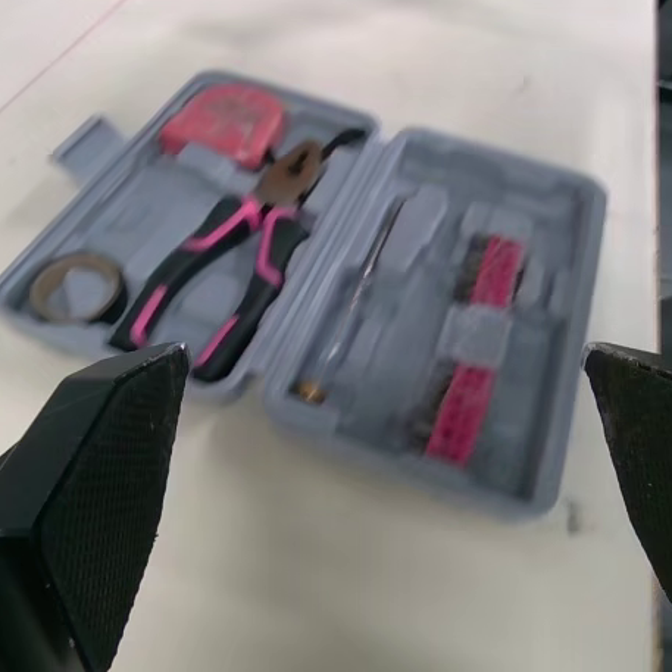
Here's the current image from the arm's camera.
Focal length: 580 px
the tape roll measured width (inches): 1.7
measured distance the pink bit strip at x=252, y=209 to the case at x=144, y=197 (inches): 2.3
